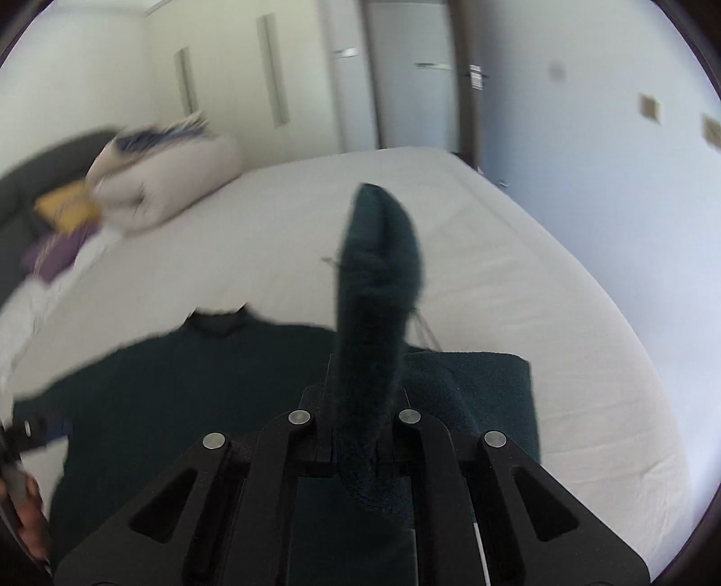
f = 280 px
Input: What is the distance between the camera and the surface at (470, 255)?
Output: 0.565 meters
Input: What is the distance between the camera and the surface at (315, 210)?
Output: 0.925 meters
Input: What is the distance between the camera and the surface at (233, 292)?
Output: 0.621 meters
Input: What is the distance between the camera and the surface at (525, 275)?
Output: 0.494 meters
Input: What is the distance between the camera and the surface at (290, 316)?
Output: 0.520 meters
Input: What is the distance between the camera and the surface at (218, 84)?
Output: 2.128 meters
